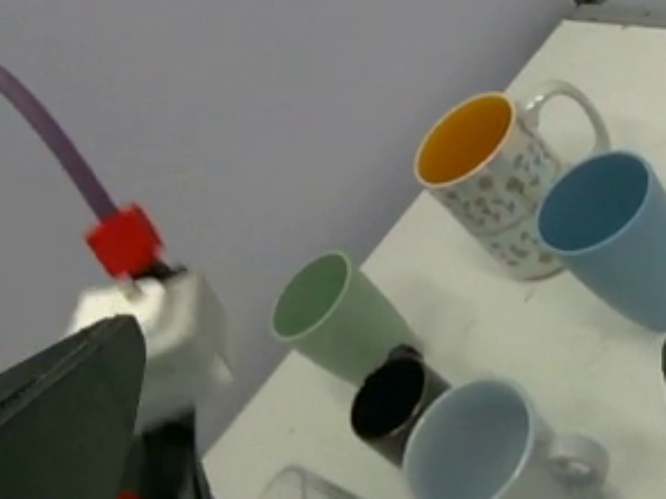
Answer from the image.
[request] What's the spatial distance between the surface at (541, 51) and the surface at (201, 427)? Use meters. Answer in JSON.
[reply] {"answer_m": 0.484}
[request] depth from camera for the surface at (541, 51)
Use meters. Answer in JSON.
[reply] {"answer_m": 0.861}
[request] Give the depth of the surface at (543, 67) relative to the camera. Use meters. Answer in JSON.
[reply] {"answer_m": 0.839}
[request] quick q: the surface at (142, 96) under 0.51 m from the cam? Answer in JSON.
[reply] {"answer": false}
